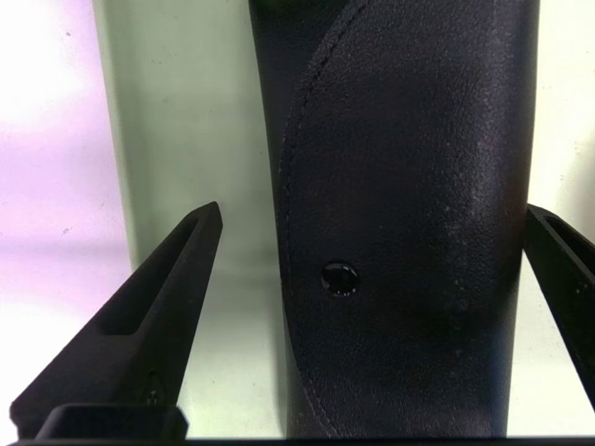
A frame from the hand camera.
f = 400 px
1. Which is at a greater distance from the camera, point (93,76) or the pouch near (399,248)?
point (93,76)
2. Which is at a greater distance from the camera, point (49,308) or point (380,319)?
point (49,308)
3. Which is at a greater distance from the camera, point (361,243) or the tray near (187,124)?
the tray near (187,124)
